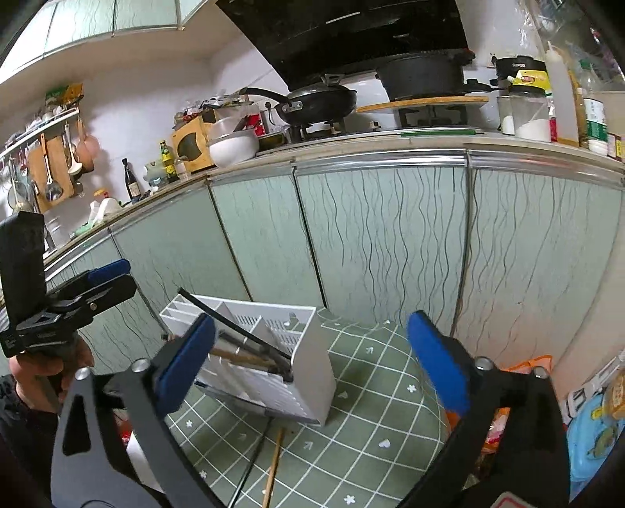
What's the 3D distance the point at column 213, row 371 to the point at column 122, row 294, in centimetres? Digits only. 20.1
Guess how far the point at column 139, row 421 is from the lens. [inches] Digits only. 1.7
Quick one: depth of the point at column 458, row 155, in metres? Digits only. 0.385
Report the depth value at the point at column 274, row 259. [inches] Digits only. 34.8
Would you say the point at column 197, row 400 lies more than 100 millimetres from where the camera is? Yes
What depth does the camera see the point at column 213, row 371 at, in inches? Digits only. 11.1
